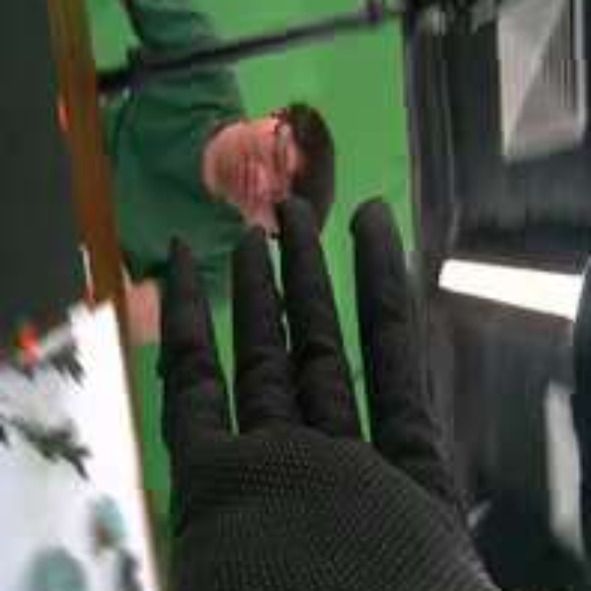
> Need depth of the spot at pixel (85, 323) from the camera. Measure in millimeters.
351 mm.
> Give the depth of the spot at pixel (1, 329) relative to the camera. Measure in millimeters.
Estimated at 226 mm.
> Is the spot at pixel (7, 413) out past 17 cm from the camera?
yes
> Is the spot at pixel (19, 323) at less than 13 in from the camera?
yes
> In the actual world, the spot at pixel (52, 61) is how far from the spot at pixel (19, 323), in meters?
0.190 m or so.
